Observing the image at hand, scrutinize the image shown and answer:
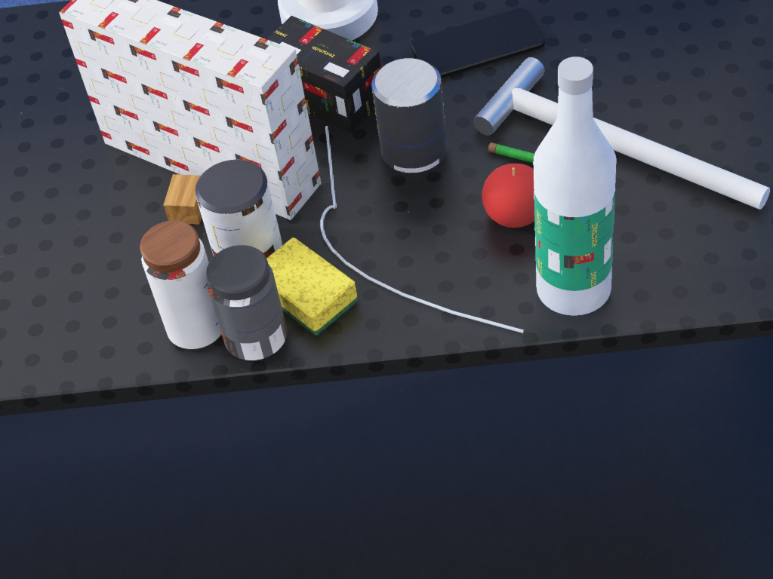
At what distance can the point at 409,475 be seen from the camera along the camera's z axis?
7.050 feet

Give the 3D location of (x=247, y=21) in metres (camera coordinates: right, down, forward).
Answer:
(-0.172, -0.331, 1.798)

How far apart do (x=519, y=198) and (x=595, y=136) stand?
0.205 metres

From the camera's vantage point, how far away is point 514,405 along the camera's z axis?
2208 millimetres

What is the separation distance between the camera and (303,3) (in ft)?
5.725

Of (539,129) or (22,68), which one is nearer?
(539,129)

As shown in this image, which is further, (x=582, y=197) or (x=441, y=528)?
(x=441, y=528)

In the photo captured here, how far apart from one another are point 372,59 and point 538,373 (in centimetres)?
76.5

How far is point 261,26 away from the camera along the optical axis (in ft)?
5.870

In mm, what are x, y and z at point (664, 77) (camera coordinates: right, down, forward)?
(318, -243, 1668)

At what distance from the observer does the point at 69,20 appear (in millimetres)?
1534

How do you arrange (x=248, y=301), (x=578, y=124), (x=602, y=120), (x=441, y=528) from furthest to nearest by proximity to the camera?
1. (x=441, y=528)
2. (x=602, y=120)
3. (x=248, y=301)
4. (x=578, y=124)

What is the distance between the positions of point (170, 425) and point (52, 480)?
0.639ft

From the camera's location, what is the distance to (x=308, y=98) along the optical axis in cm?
166.2

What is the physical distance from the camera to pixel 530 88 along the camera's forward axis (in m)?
1.662

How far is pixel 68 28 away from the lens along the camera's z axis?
1.546 m

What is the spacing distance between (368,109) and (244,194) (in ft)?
0.857

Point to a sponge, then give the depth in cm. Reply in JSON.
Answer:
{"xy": [310, 286], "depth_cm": 148.2}
